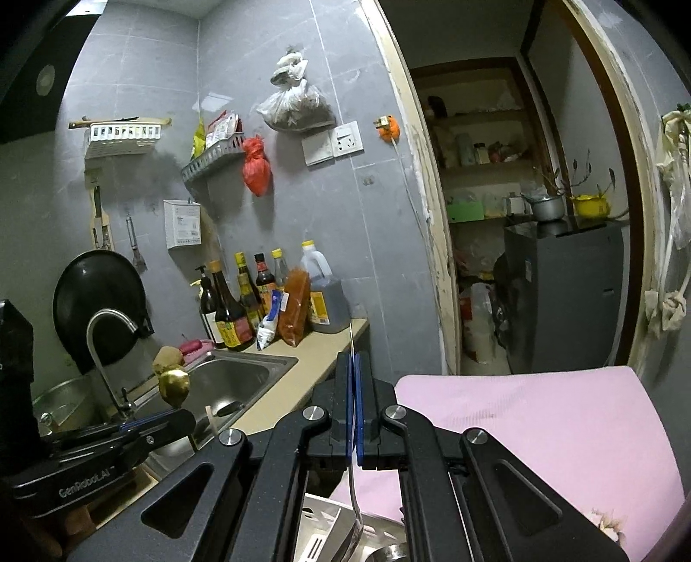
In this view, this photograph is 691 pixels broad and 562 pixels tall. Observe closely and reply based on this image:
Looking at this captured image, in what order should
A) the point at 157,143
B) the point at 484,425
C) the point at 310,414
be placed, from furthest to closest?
the point at 157,143 > the point at 484,425 > the point at 310,414

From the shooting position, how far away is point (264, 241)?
827 mm

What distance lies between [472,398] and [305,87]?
2.580ft

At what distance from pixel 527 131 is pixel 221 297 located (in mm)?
2086

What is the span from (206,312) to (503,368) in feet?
5.373

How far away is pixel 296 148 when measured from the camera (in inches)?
26.88

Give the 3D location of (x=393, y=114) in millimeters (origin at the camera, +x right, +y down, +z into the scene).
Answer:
(117, -449, 558)

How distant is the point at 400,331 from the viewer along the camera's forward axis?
742 millimetres

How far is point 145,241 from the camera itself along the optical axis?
64.1cm

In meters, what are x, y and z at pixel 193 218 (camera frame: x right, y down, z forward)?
(-0.502, -0.241, 0.742)

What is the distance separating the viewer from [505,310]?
1448mm

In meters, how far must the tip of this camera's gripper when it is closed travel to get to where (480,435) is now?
0.076

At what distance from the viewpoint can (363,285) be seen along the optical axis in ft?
2.434

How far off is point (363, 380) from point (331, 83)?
783 mm

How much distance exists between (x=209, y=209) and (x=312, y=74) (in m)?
0.601

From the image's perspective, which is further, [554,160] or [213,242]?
[554,160]

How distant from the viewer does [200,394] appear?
0.648m

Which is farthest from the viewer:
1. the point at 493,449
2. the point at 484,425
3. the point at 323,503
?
the point at 484,425

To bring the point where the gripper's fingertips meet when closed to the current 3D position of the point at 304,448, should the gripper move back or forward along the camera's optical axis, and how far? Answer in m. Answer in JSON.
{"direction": "back", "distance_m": 0.062}

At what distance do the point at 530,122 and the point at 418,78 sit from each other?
885mm

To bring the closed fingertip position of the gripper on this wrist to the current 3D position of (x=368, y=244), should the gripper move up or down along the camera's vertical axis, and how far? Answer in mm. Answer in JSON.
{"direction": "up", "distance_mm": 163}

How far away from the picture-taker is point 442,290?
0.669 m

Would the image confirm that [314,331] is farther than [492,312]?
No

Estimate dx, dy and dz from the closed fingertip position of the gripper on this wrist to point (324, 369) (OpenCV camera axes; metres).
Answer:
(-0.049, 0.128, 0.417)

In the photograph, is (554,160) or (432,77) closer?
(554,160)

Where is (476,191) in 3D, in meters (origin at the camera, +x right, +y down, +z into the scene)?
(0.926, -0.722, 1.652)

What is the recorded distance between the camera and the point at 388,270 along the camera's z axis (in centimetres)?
70.0
